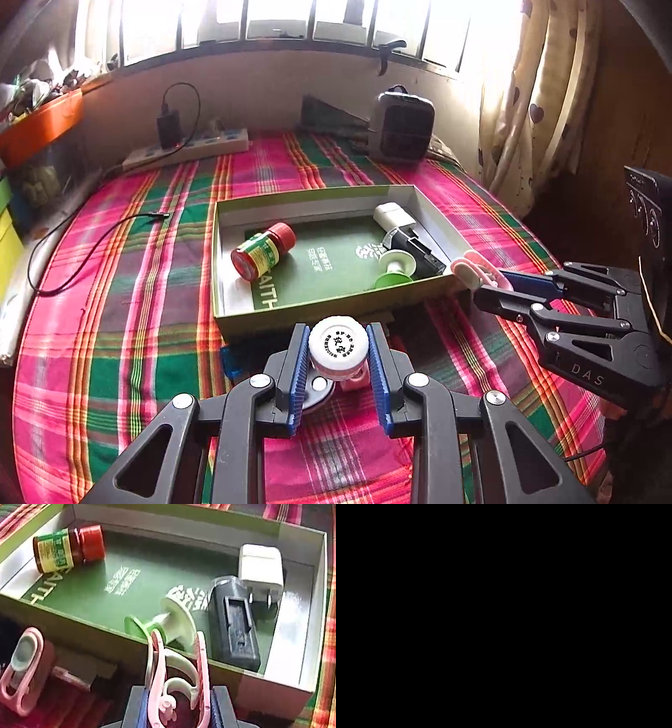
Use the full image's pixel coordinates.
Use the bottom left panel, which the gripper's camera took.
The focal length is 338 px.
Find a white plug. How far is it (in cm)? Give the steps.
Position in the image: (259, 568)
Edge pixels: (237, 576), (283, 576)
Span in the image = 283 - 237 = 46 px
Real span ~ 3.3 cm
Depth = focal length * real span / span in the image = 338 * 3.3 / 46 = 24.2 cm
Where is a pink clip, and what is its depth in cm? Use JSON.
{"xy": [180, 701], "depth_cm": 11.9}
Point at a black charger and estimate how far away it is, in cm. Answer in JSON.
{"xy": [235, 623], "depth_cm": 20.1}
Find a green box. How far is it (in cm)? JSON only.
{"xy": [320, 596], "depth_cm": 20.9}
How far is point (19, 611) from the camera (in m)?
0.203
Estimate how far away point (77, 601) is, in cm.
24.4
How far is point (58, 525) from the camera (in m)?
0.305
